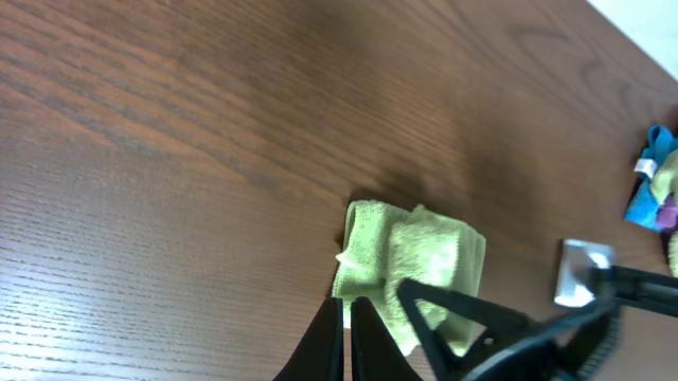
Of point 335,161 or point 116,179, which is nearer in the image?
point 116,179

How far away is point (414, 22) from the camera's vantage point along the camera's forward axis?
32.5 centimetres

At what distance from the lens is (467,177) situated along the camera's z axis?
35.9cm

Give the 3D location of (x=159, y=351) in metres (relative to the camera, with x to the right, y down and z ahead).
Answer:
(-0.126, 0.111, 0.236)

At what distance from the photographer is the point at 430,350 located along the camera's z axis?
215 mm

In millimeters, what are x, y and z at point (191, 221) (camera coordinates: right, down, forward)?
(-107, 21, 243)

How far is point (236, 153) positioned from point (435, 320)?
185mm

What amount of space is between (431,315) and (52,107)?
27.6 cm

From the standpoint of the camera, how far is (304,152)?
27.9 cm

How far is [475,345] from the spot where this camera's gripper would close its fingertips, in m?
0.147

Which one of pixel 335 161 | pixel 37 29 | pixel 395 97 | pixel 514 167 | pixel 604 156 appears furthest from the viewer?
pixel 604 156

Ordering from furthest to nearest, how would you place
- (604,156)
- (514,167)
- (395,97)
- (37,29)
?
(604,156), (514,167), (395,97), (37,29)

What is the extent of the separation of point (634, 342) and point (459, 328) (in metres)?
0.474

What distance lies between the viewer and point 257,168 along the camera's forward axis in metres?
0.263

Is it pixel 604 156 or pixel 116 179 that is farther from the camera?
pixel 604 156

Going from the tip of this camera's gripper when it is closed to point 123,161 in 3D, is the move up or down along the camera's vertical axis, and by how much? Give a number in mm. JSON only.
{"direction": "up", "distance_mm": 54}

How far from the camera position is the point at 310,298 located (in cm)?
28.5

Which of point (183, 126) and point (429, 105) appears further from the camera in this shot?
point (429, 105)

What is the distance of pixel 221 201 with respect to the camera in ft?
0.827

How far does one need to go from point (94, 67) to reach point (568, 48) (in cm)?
50.4

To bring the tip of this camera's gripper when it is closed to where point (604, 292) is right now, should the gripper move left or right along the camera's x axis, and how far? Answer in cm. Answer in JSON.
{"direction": "right", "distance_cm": 13.8}

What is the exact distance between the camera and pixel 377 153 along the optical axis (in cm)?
30.9

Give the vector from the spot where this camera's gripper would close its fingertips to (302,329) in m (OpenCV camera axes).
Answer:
(-0.032, 0.080, 0.187)

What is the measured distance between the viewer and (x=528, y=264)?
0.404 m

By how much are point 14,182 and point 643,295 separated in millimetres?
351

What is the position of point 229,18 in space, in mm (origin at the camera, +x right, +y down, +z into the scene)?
(-83, -128, 251)

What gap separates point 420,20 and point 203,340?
33.3cm
